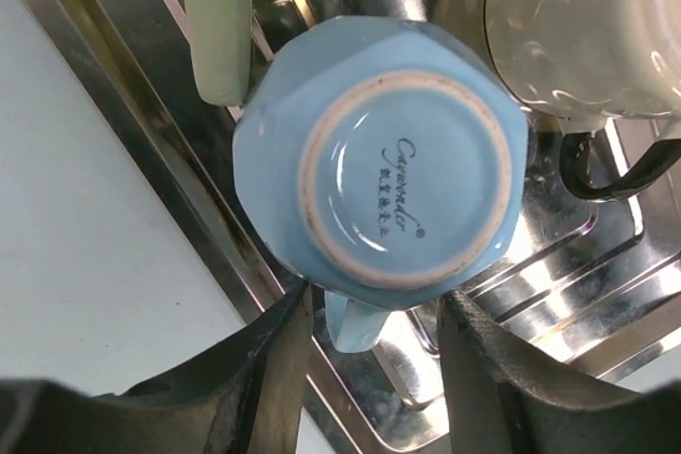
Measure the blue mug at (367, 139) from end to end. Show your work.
True size ≈ 7.0 cm
Edge pixels: (296, 37), (464, 280)
Apparent size = sqrt((464 - 296)^2 + (280 - 37)^2) = 295 px
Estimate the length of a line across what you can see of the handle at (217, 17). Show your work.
True size ≈ 1.8 cm
Edge pixels: (188, 21), (251, 14)
Apparent size = sqrt((251 - 188)^2 + (21 - 14)^2) = 63 px
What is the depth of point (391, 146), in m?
0.10
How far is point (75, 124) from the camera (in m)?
0.19
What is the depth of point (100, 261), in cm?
20.4
